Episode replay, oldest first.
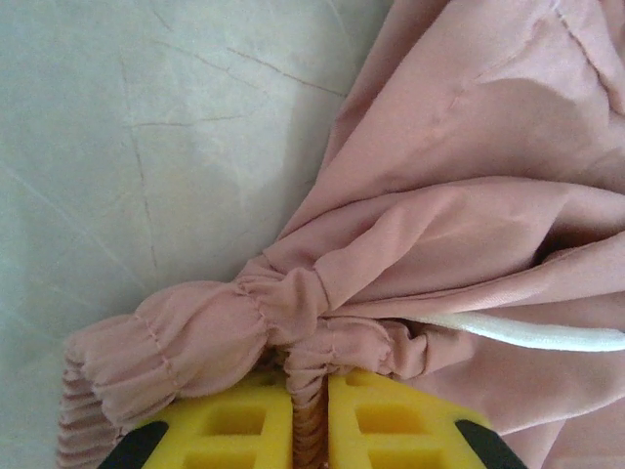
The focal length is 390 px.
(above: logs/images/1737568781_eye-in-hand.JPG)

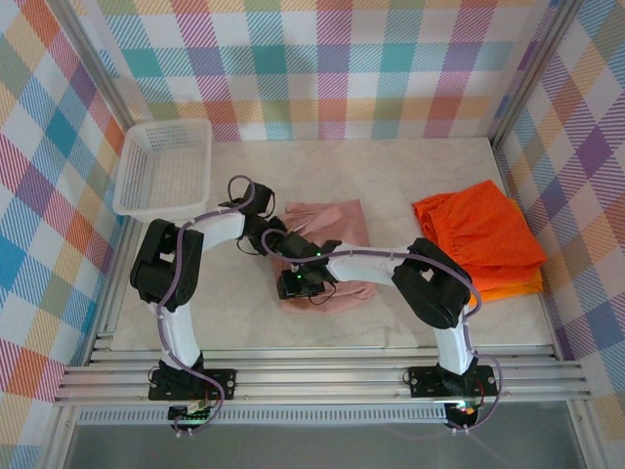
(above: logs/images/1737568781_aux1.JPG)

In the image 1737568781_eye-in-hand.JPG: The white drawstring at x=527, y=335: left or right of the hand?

right

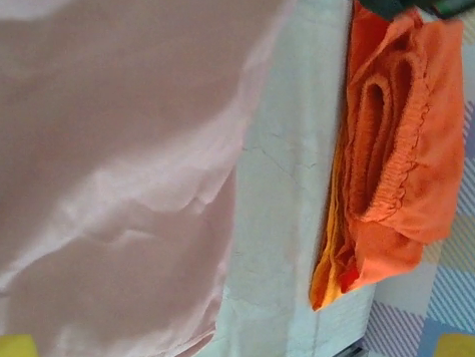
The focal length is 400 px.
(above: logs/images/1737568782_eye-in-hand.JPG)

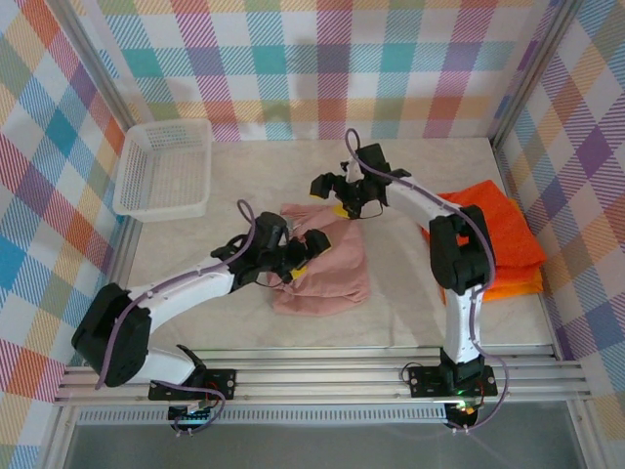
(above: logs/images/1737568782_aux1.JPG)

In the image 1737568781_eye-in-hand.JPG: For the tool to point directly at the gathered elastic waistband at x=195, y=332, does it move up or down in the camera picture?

up

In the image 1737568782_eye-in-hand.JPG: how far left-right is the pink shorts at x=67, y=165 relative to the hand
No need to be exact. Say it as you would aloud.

six centimetres to the left

